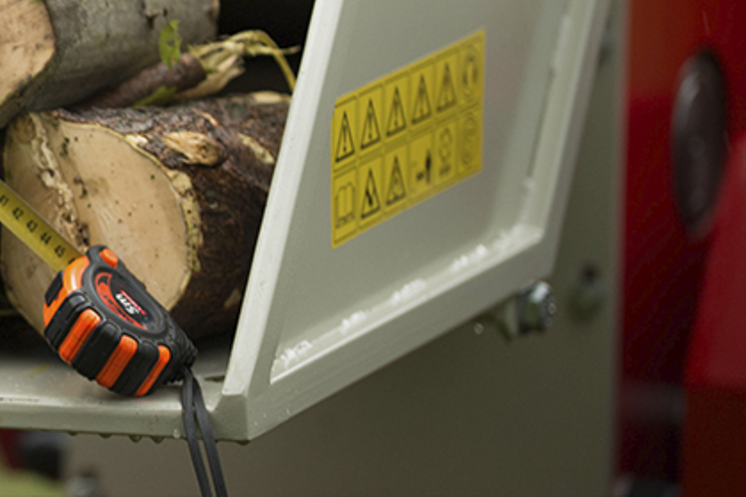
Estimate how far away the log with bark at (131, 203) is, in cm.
235.3
